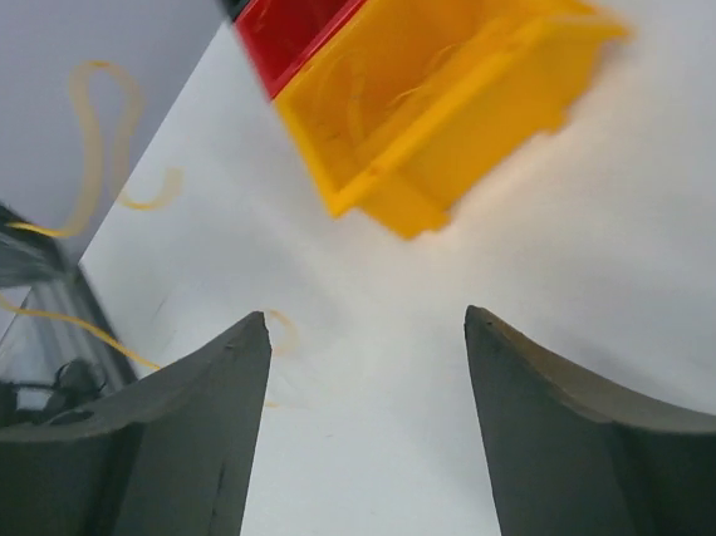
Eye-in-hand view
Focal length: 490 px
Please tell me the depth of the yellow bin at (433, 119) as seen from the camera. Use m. 0.24 m
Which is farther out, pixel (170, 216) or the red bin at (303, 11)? Pixel (170, 216)
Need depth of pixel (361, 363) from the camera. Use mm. 318 mm
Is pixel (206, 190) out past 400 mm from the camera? Yes
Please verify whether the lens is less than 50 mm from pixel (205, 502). No
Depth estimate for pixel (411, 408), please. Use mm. 287 mm
